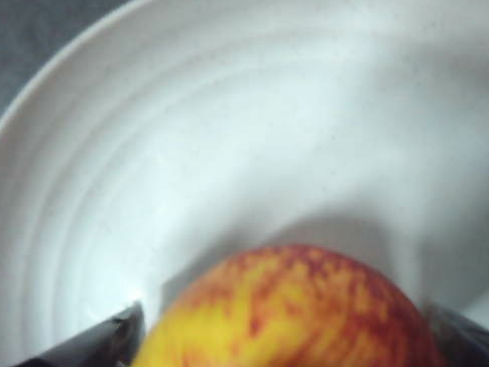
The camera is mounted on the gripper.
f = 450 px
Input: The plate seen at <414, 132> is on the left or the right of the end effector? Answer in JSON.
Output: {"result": "right"}
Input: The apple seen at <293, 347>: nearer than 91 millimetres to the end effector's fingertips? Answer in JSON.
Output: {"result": true}
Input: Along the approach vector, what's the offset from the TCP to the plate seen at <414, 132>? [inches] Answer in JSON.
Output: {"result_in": 0.4}
